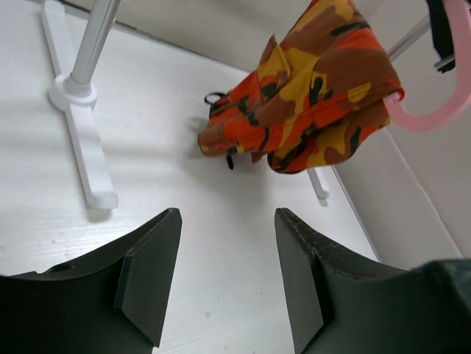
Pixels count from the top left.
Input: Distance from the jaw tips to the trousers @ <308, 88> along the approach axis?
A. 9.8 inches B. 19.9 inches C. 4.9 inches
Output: A. 9.8 inches
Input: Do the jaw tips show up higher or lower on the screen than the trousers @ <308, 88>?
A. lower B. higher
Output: A. lower
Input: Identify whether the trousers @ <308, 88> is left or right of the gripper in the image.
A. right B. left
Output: A. right
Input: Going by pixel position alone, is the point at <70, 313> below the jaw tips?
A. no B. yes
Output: B. yes
